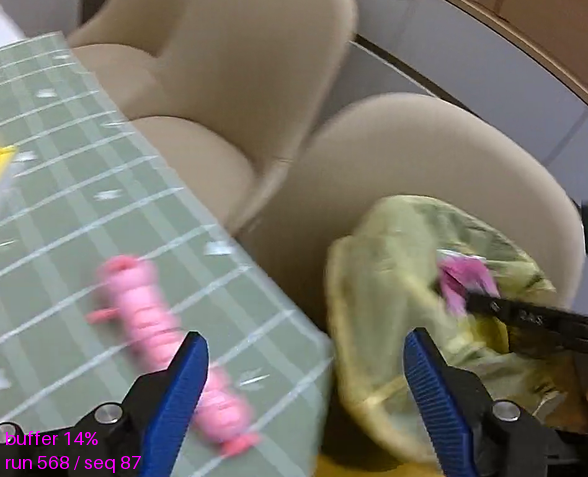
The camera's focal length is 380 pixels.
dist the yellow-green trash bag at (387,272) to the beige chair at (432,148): 17 cm.
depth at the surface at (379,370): 24 cm.
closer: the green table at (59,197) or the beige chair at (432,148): The green table.
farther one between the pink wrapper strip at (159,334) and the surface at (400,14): The surface at (400,14).
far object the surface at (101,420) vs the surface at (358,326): The surface at (358,326).
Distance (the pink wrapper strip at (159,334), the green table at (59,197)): 16 cm.
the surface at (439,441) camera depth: 8 cm.
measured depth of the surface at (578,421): 19 cm.
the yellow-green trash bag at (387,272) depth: 27 cm.
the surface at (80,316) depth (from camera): 22 cm.
